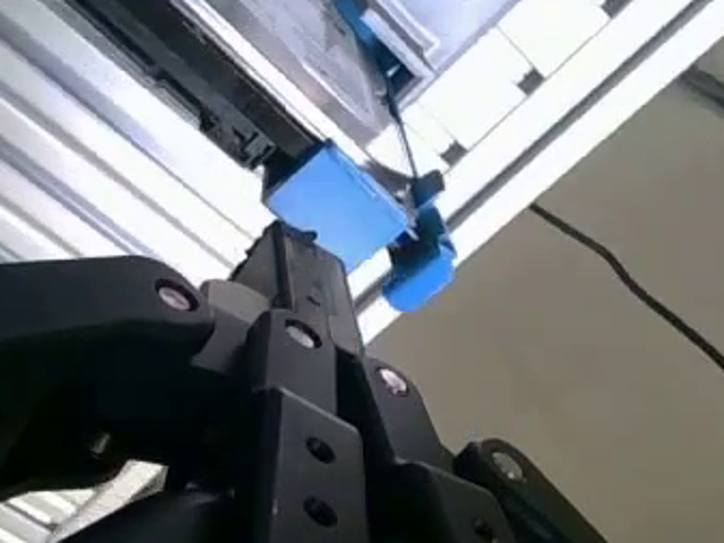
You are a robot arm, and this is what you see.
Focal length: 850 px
what depth is the spot at (563, 447) at -> 5ft
distance camera the spot at (443, 387) -> 5ft
What's the depth of the spot at (652, 520) in this frame? -> 6ft
Where along the depth axis is the spot at (456, 387), counting from the camera? -> 5ft
The spot at (660, 1) and the spot at (712, 121): which is further from the camera? -> the spot at (712, 121)
Is the spot at (241, 99) nearer than 0.33ft to the camera or not? (yes/no) -> no
What's the 3D distance the spot at (652, 520) to the spot at (563, 447)? -> 1ft
